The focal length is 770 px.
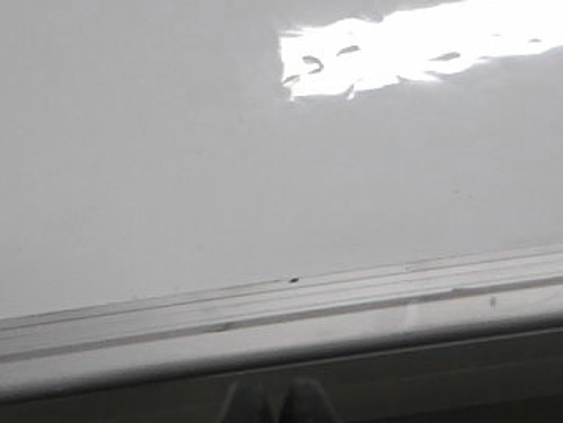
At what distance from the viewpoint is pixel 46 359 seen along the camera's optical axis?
19.8 cm

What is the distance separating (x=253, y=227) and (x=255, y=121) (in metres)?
0.030

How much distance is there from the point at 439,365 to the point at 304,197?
0.191ft

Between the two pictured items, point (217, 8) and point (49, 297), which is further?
point (217, 8)

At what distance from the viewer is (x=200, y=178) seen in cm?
21.0

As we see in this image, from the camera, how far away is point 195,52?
0.219m

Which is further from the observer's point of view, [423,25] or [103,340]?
[423,25]

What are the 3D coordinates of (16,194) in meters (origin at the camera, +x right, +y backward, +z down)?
(-0.071, -0.209, -0.005)

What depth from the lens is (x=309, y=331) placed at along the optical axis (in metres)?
0.199

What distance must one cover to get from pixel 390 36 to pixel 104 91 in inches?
3.22

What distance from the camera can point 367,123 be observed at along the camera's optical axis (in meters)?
0.214

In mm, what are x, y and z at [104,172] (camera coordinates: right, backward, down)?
(-48, -211, -11)

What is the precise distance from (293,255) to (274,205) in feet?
0.048

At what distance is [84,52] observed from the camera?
219 mm

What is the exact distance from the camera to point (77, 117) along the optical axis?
21.4 centimetres

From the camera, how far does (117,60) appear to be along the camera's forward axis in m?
0.218

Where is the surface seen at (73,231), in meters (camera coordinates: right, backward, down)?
(-0.056, -0.206, 0.005)

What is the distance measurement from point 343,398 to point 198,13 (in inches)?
4.60

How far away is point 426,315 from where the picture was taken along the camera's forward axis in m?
0.200

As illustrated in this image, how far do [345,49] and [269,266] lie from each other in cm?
6.5
